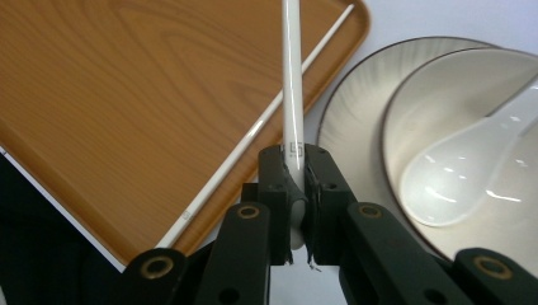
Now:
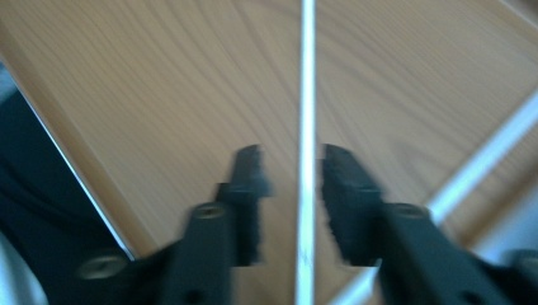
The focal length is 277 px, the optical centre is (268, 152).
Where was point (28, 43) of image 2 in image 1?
out of view
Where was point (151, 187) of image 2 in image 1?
[63, 147]
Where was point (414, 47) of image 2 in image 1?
[241, 21]
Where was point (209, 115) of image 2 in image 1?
[102, 90]
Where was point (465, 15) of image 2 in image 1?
out of view
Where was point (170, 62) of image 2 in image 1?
[69, 59]
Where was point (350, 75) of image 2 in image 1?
[199, 46]
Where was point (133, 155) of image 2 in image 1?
[47, 128]
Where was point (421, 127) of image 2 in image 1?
[250, 71]
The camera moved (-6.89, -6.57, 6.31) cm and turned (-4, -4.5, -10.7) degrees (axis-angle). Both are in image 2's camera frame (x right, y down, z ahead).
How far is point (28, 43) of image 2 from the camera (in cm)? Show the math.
Match in image 1: out of view, so can't triangulate
Depth ≈ 18.0 cm
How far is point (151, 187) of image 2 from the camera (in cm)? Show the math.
Match in image 1: (63, 147)
Lens distortion: small
Corrected for the turn = (63, 147) rotated by (4, 4.5, 10.7) degrees = (99, 94)
Shift in y = 94 - 187 = -93 px
Pixels from centre = 94 - 152 = -58 px
Depth = (focal length · move down - pixels from centre · move ahead) / shift = (277 · (-6.57) - (-58) · 6.31) / (-93) = (-1819.89 - (-365.98)) / (-93) = -1453.91 / (-93) = 15.6 cm
